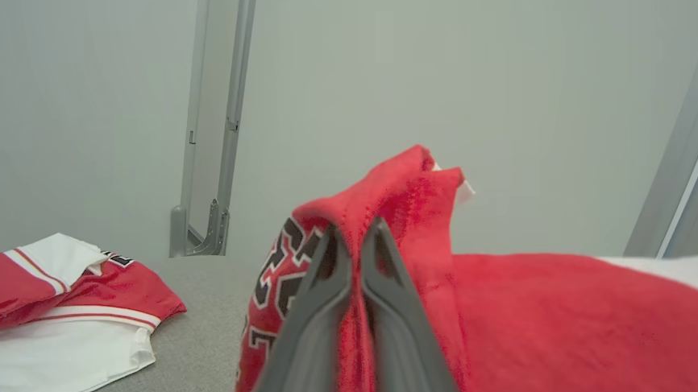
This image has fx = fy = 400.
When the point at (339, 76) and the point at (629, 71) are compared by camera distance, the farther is the point at (339, 76).
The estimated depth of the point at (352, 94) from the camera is 79.6cm.
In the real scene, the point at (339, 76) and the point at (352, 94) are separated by 5.1cm, point to point.
